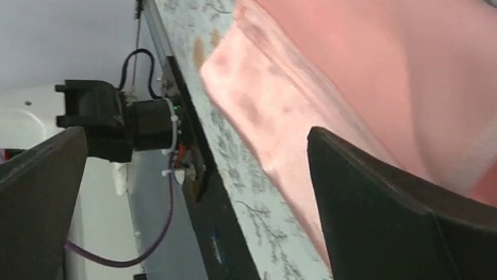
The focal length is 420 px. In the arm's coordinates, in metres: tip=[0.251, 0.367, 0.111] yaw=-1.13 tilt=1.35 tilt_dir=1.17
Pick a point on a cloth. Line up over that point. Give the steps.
Cloth: pixel (349, 42)
Going straight down, the gripper lands at: (396, 124)
Error right in the image ≈ -0.032 m
Error up in the image ≈ 0.035 m
Image right, in the arm's axes = (cos(yaw), sin(yaw)) = (cos(-1.13), sin(-1.13)) = (0.427, -0.904)
Image up, in the arm's axes = (-sin(yaw), cos(yaw)) = (0.904, 0.427)
Move = error right · image right + error up · image up = -0.032 · (0.427, -0.904) + 0.035 · (0.904, 0.427) = (0.018, 0.044) m
Goal = tip + move = (0.251, 0.367) + (0.018, 0.044) = (0.269, 0.411) m
Distance to move = √(0.018² + 0.044²) = 0.048 m
Lined up to begin with (within 0.02 m)? 0.048 ≥ 0.02, so no
